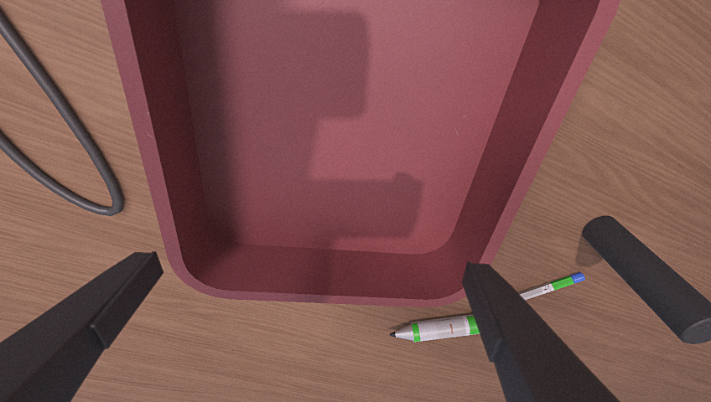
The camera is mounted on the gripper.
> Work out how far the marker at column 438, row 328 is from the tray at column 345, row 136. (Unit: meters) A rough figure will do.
About 0.19m.
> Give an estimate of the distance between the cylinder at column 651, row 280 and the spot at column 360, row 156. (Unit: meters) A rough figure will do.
About 0.19m.
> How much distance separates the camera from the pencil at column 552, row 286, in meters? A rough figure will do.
About 0.27m.
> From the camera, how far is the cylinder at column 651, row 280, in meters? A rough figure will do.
About 0.19m.
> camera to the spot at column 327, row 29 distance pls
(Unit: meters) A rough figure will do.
About 0.16m.
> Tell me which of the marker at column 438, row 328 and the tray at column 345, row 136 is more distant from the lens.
The marker.
